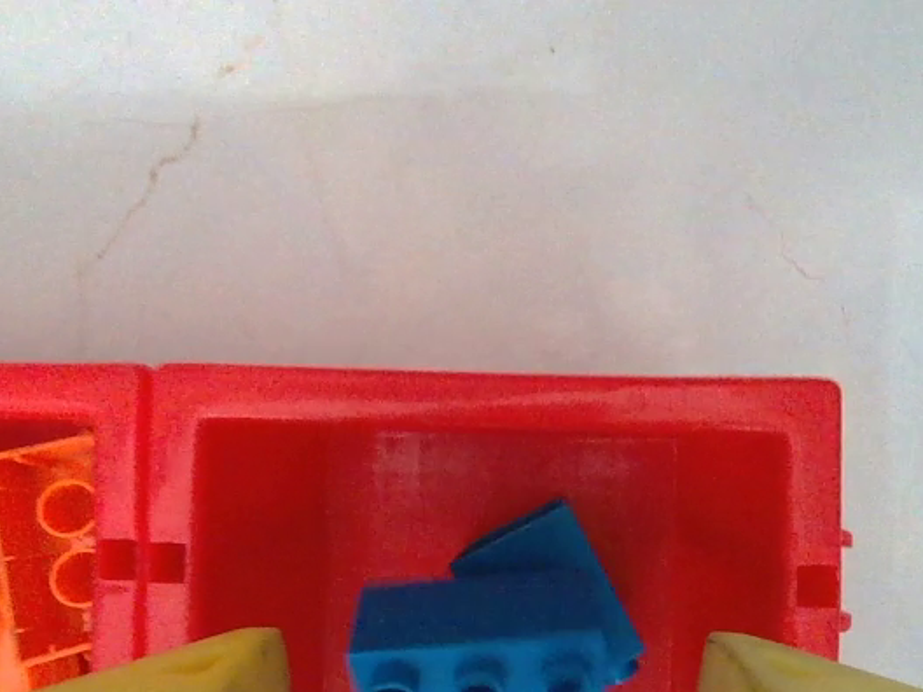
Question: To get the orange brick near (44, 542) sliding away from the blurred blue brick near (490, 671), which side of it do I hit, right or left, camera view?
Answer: right

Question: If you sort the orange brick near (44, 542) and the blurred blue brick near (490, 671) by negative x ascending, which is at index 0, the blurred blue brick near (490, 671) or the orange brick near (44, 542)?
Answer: the blurred blue brick

